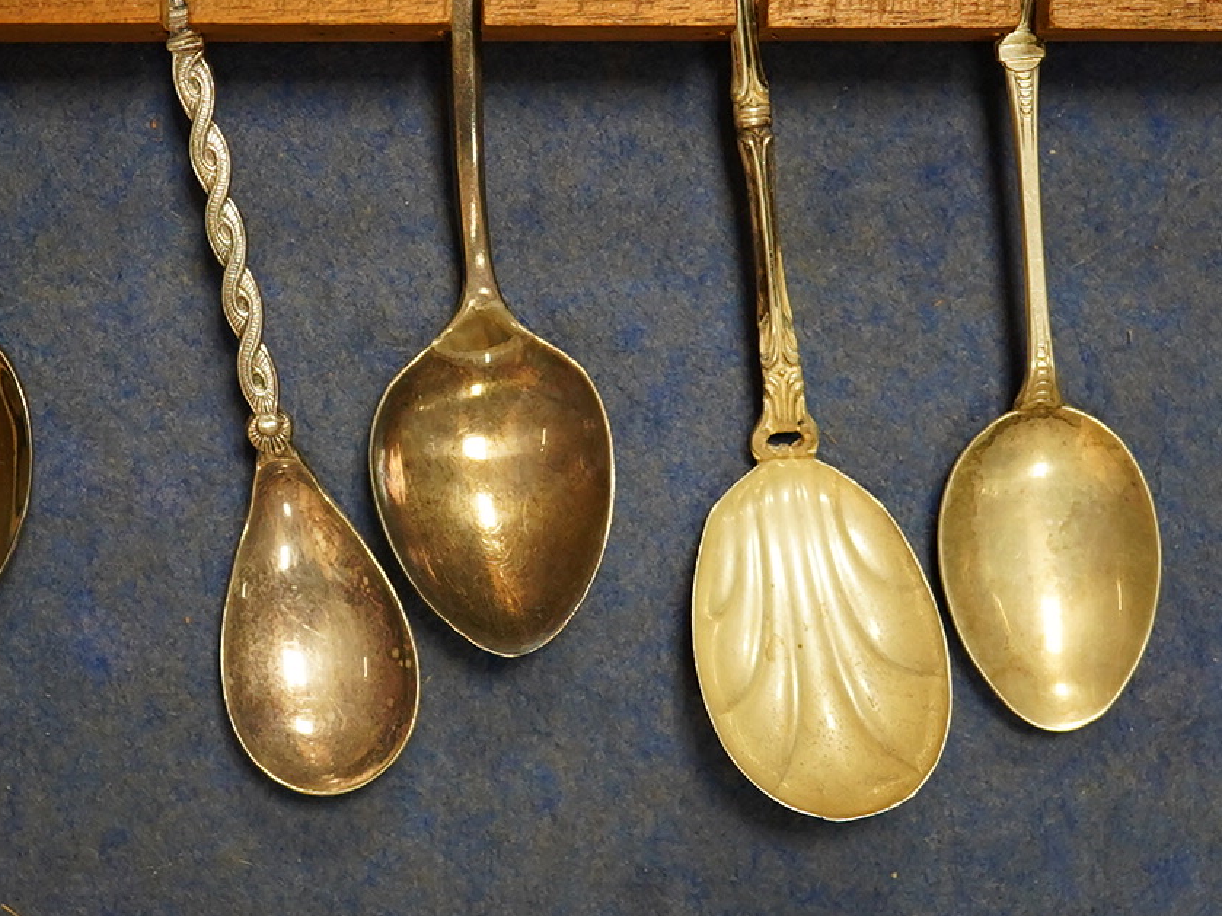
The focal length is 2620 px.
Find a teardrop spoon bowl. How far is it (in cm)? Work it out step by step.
Position in the image: (495, 479)
Endpoints: (475, 302), (513, 654)
Size in pixels = √((513 - 475)² + (654 - 302)²) = 354 px
Physical size ≈ 3.7 cm
Distance = focal length · physical size / size in pixels = 2620 · 3.7 / 354 = 27.4 cm
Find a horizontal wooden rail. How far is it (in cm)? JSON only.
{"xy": [519, 12], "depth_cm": 26.1}
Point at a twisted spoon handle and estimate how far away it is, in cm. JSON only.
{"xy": [226, 224], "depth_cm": 27.3}
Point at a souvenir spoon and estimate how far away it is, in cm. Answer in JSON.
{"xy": [785, 522], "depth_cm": 27.5}
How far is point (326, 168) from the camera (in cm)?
27.7
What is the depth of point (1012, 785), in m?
0.280
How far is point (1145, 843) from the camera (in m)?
0.281
